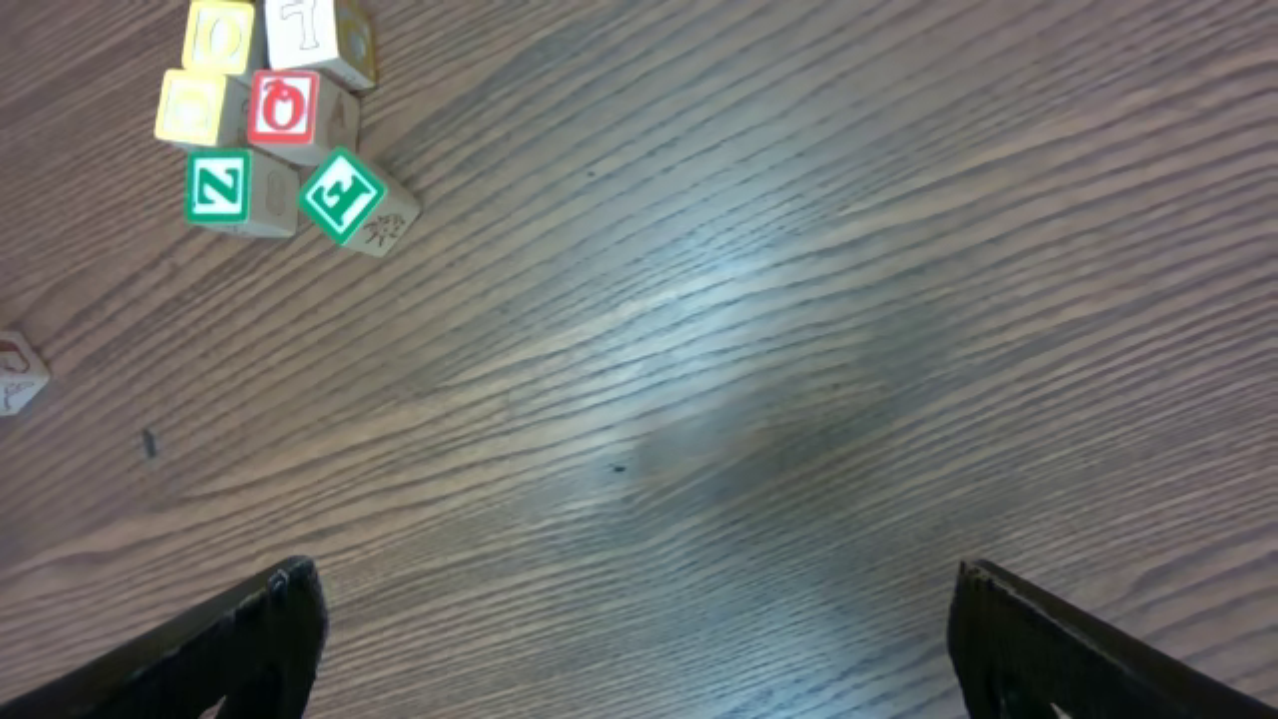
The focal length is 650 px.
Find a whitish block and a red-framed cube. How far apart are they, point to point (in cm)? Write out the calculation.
Whitish block: pixel (316, 28), depth ≈ 26.0 cm
Red-framed cube: pixel (304, 112), depth ≈ 26.0 cm
Difference in the image plane ≈ 3.4 cm
Depth difference = 26.0 - 26.0 = 0.0 cm
Straight-line distance = √(difference in the image plane² + depth difference²) = √(3.4² + 0.0²) = 3.4 cm
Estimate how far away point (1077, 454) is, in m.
0.241
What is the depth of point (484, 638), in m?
0.275
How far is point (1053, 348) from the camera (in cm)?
24.2
